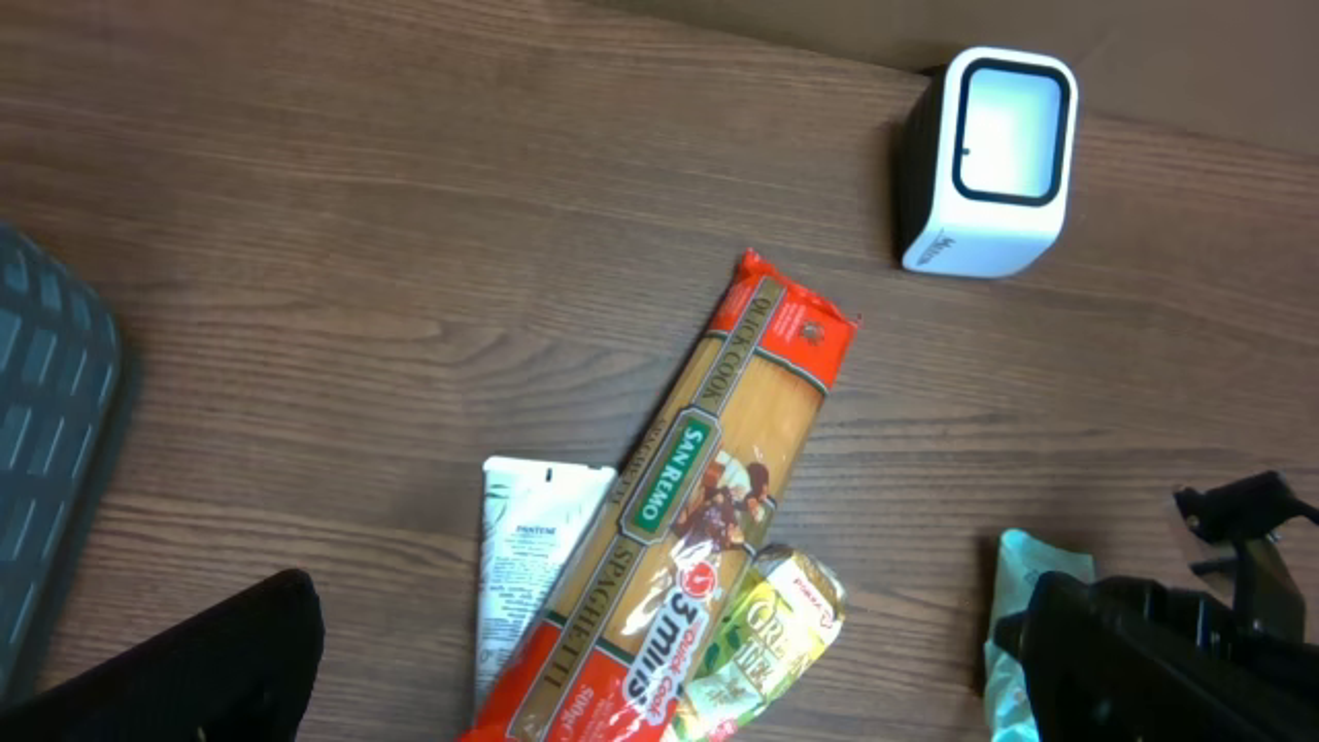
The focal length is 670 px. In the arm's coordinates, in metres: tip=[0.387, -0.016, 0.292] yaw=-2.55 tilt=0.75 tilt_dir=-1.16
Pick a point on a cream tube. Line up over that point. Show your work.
Cream tube: at (543, 493)
Going straight down, the gripper lands at: (579, 576)
Gap right in the picture ≈ -0.019 m
Gap up in the picture ≈ 0.043 m
Picture right, in the arm's axes = (cos(yaw), sin(yaw)) = (cos(-2.55), sin(-2.55)) = (-0.830, -0.558)
Picture up, in the arm's axes = (-sin(yaw), cos(yaw)) = (0.558, -0.830)
Move = gap right * picture right + gap up * picture up = -0.019 * (-0.830, -0.558) + 0.043 * (0.558, -0.830) = (0.040, -0.025) m
Goal = tip + move = (0.387, -0.016) + (0.040, -0.025) = (0.427, -0.041) m
Length of the move = sqrt(0.040^2 + (-0.025)^2) = 0.047 m
Lined up before the move (within 0.02 m)? 0.047 >= 0.02, so no
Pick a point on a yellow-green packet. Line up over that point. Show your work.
Yellow-green packet: at (780, 625)
Going straight down, the gripper lands at: (579, 576)
Gap right in the picture ≈ 0.105 m
Gap up in the picture ≈ -0.023 m
Picture right, in the arm's axes = (cos(yaw), sin(yaw)) = (cos(-2.55), sin(-2.55)) = (-0.830, -0.558)
Picture up, in the arm's axes = (-sin(yaw), cos(yaw)) = (0.558, -0.830)
Move = gap right * picture right + gap up * picture up = 0.105 * (-0.830, -0.558) + (-0.023) * (0.558, -0.830) = (-0.100, -0.040) m
Goal = tip + move = (0.387, -0.016) + (-0.100, -0.040) = (0.287, -0.056) m
Length of the move = sqrt((-0.100)^2 + (-0.040)^2) = 0.108 m
Lined up before the move (within 0.02 m)? 0.108 >= 0.02, so no
